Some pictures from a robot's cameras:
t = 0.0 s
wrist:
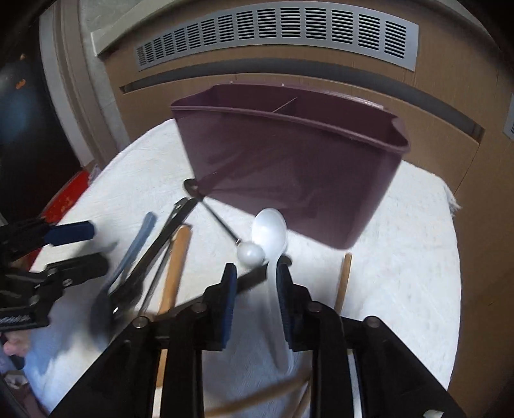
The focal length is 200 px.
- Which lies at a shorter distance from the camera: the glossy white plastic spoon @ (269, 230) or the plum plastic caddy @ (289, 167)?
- the plum plastic caddy
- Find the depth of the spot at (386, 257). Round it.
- about 15 cm
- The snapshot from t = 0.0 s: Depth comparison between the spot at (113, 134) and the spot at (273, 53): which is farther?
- the spot at (113, 134)
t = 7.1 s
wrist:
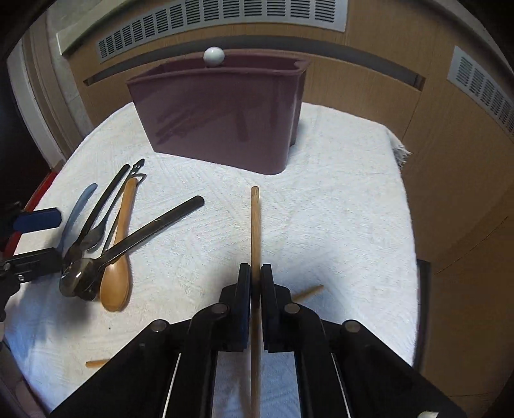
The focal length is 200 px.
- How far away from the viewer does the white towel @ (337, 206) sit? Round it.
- about 17 cm
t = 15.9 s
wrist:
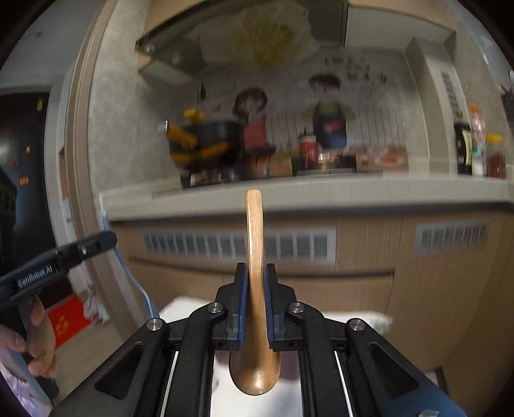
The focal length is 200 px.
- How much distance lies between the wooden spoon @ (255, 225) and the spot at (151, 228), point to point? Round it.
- about 53 cm
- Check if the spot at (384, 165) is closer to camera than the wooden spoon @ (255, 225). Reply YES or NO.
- NO
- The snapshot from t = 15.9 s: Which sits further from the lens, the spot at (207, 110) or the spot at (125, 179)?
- the spot at (207, 110)
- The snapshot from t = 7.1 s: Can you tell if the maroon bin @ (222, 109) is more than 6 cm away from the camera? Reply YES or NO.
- YES
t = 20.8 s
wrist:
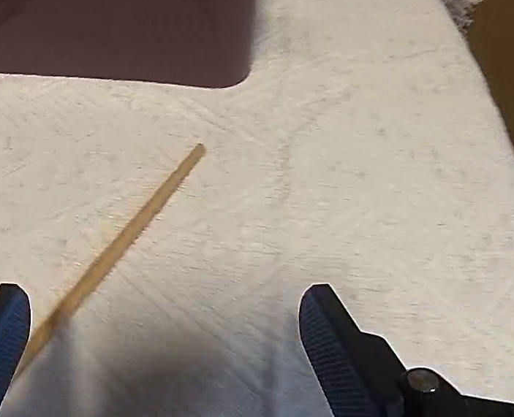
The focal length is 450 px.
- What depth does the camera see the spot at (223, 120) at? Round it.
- about 21 cm
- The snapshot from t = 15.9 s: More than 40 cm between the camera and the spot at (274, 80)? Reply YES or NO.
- YES
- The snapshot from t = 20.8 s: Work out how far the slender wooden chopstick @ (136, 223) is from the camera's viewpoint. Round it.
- about 17 cm
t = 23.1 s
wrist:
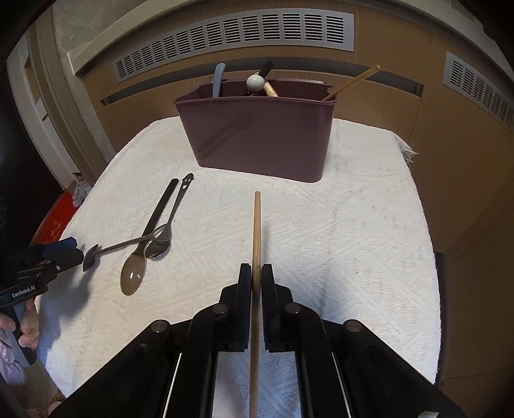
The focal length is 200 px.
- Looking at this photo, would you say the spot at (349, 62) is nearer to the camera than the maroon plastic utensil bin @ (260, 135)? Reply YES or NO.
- NO
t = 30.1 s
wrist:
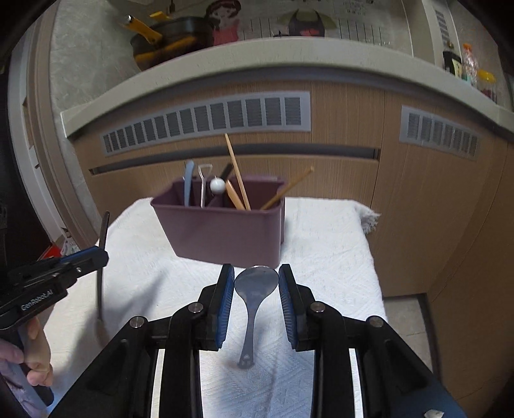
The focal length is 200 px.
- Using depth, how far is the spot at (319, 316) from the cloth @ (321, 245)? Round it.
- about 24 cm
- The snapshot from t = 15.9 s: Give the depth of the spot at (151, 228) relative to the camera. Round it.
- about 56 cm
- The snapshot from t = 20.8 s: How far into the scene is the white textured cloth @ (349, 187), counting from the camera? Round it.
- about 19 cm
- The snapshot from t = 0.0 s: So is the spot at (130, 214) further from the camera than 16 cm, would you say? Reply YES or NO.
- YES
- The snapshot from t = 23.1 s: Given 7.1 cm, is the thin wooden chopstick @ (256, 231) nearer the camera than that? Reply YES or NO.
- NO
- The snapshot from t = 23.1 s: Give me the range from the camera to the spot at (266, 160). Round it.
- about 22 cm
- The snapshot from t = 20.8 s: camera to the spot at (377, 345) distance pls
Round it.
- about 9 cm
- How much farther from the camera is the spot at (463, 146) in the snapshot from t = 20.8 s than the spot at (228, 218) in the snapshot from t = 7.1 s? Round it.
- 4 cm
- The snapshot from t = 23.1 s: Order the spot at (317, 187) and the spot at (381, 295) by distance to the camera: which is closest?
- the spot at (381, 295)
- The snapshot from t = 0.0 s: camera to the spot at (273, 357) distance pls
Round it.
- about 11 cm
